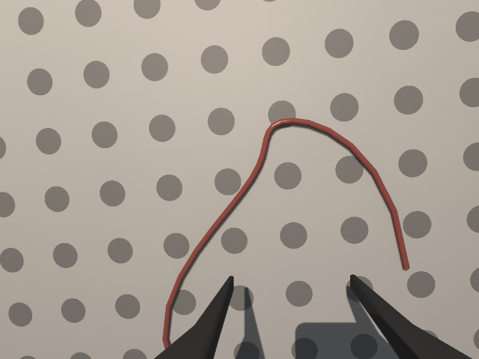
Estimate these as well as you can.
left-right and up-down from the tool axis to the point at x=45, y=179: left 0.15 m / up 0.05 m
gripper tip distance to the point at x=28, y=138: 0.18 m
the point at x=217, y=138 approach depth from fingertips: 0.03 m
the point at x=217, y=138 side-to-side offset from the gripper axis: left 0.04 m
